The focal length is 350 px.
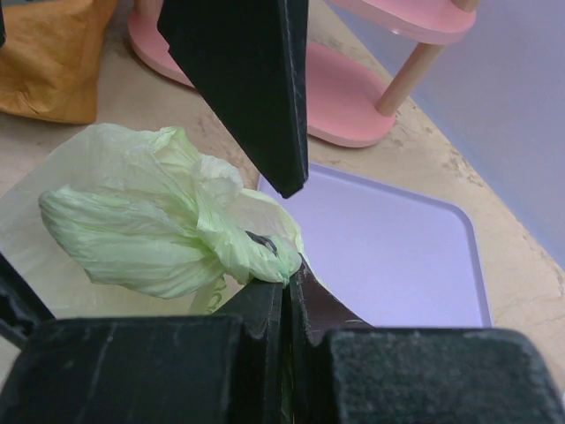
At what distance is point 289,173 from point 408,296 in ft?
1.10

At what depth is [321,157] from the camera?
47.1 centimetres

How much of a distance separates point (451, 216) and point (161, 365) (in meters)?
0.52

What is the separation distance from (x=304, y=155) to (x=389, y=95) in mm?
423

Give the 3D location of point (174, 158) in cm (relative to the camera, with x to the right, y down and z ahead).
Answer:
(-4.2, -2.2, 12.7)

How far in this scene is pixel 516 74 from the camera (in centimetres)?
47.8

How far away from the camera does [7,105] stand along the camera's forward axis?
1.040ft

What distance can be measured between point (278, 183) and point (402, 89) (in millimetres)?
415

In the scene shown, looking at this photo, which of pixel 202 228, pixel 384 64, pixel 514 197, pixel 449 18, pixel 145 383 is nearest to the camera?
pixel 145 383

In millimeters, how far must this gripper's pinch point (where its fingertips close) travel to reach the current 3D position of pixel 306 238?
252

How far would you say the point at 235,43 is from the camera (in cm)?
10.2

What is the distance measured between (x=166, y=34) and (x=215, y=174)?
0.05m

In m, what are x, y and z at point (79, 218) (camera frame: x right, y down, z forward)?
(-0.061, 0.000, 0.100)

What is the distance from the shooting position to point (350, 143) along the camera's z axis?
1.551ft

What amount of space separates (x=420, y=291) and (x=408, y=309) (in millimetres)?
32

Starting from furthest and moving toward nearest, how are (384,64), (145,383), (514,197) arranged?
1. (384,64)
2. (514,197)
3. (145,383)

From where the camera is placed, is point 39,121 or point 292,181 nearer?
point 292,181

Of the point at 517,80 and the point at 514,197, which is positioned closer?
the point at 517,80

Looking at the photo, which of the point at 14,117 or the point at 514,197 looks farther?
the point at 514,197

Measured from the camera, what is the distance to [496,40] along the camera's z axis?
48.3 cm

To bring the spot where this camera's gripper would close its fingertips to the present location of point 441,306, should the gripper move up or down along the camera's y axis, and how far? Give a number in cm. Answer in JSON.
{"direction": "down", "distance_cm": 8.8}

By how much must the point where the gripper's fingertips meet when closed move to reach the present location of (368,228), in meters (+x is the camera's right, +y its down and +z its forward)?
(0.100, -0.004, 0.285)

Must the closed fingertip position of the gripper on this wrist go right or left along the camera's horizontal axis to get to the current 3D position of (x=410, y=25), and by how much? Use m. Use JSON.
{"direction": "right", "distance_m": 0.116}

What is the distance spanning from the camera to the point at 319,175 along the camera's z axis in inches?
17.83

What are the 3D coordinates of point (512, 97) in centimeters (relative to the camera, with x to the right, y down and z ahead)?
(32.1, -17.2, 49.3)

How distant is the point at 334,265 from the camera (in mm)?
395

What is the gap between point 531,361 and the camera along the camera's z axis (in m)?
0.03
